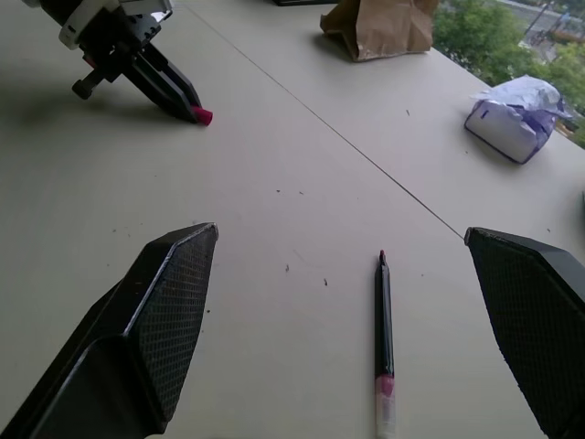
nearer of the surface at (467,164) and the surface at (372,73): surface at (467,164)
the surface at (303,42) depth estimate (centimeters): 52
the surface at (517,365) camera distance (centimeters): 8
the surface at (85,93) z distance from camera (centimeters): 30
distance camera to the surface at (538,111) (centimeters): 41
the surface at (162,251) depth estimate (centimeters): 7
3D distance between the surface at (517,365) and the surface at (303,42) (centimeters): 53
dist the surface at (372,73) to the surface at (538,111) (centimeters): 22
